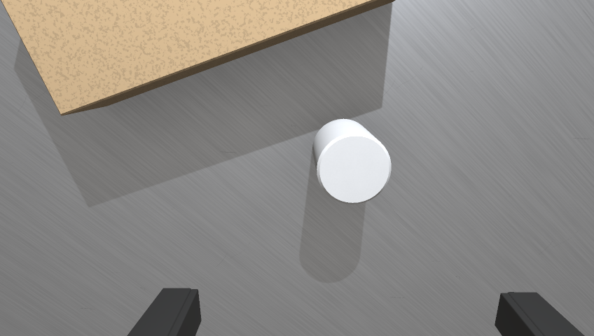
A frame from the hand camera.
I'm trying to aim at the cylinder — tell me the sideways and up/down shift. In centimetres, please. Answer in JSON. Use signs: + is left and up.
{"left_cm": -1.1, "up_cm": 1.2}
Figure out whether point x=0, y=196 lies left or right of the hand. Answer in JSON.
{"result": "left"}
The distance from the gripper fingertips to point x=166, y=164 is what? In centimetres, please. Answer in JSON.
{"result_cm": 16.7}
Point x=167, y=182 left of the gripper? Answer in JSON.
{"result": true}
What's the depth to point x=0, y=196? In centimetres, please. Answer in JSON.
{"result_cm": 23.0}
